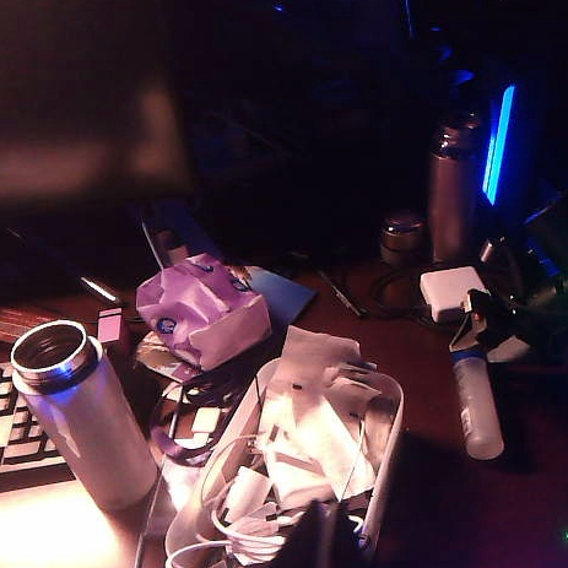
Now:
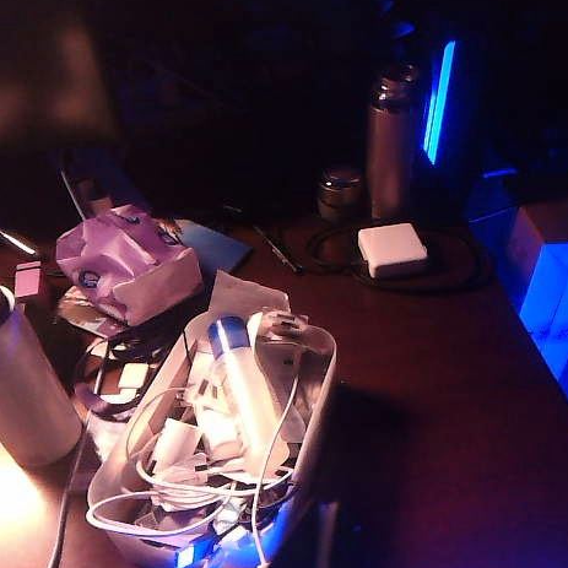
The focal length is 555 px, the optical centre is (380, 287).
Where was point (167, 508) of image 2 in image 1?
[241, 559]
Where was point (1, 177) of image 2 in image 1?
[86, 227]
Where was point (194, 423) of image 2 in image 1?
[265, 472]
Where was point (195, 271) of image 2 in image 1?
[264, 317]
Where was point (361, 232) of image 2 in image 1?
[423, 276]
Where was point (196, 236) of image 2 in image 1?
[264, 281]
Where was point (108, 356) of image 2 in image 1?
[182, 400]
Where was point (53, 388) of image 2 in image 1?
[133, 433]
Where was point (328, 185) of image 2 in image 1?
[390, 231]
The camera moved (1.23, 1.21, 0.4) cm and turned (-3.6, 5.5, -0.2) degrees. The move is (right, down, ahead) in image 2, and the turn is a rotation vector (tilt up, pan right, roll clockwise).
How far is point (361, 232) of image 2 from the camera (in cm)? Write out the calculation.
Same point in image 1: (423, 276)
Lens distortion: small
Without the rotation = (423, 276) rotated by (3.6, -5.5, 0.2) degrees = (370, 241)
Parallax in x = 370 - 361 = 9 px, too small to triangulate
Depth ≈ 76.6 cm
